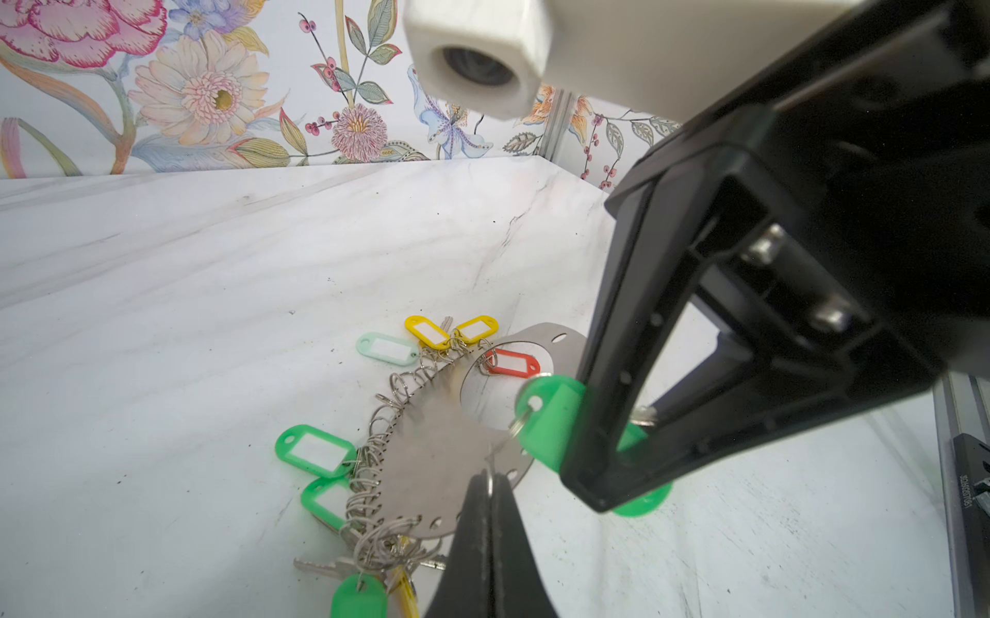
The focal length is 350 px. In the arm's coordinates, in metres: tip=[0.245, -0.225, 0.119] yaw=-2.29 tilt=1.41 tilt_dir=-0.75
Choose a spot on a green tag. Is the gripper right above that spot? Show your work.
Green tag: pixel (551, 395)
Where the gripper would land: below the image
Offset right in the image ≈ 0.012 m
Offset up in the image ≈ 0.013 m
Image right, in the arm's axes = (cos(yaw), sin(yaw)) = (cos(-2.29), sin(-2.29)) = (-0.659, -0.752)
Image up, in the arm's axes = (-sin(yaw), cos(yaw)) = (0.752, -0.659)
Move = offset right × image right + offset up × image up = 0.012 × (-0.659, -0.752) + 0.013 × (0.752, -0.659) = (0.002, -0.018) m
New position = tip + move = (0.245, -0.225) + (0.002, -0.018) = (0.247, -0.243) m
Distance to move = √(0.002² + (-0.018)²) = 0.018 m
Lined up (within 0.02 m)? 0.018 < 0.02, so yes
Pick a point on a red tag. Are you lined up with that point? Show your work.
Red tag: pixel (513, 363)
Where the gripper would land: below the image
Offset right in the image ≈ 0.047 m
Offset up in the image ≈ 0.156 m
Image right, in the arm's axes = (cos(yaw), sin(yaw)) = (cos(-2.29), sin(-2.29)) = (-0.659, -0.752)
Image up, in the arm's axes = (-sin(yaw), cos(yaw)) = (0.752, -0.659)
Move = offset right × image right + offset up × image up = 0.047 × (-0.659, -0.752) + 0.156 × (0.752, -0.659) = (0.086, -0.138) m
New position = tip + move = (0.245, -0.225) + (0.086, -0.138) = (0.331, -0.363) m
Distance to move = √(0.086² + (-0.138)²) = 0.163 m
Lined up (within 0.02 m)? 0.163 ≥ 0.02, so no
